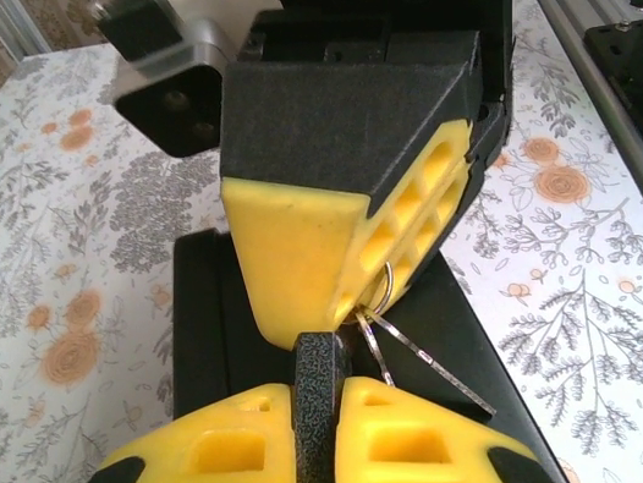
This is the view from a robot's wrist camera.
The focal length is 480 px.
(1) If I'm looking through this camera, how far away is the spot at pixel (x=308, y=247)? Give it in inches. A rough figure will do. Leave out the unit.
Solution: 4
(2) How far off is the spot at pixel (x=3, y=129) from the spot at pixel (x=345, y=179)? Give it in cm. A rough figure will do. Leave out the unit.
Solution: 64
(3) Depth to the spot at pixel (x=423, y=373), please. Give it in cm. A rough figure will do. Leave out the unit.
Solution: 13
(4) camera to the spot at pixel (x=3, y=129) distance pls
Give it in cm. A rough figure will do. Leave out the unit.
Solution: 57
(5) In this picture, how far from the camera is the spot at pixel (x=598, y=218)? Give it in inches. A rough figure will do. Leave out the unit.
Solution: 14
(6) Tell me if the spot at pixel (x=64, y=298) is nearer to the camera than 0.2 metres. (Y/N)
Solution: N
